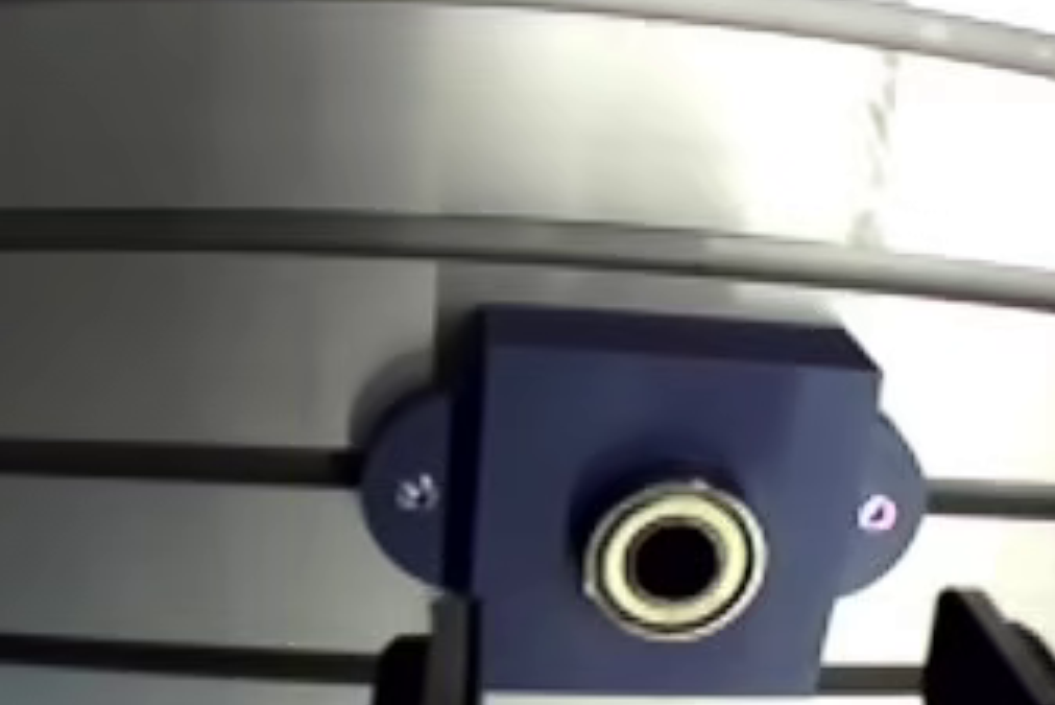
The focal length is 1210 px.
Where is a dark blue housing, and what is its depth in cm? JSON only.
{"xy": [668, 405], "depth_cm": 21.8}
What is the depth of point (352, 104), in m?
0.214
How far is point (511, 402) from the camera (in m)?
0.217
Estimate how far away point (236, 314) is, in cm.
23.3
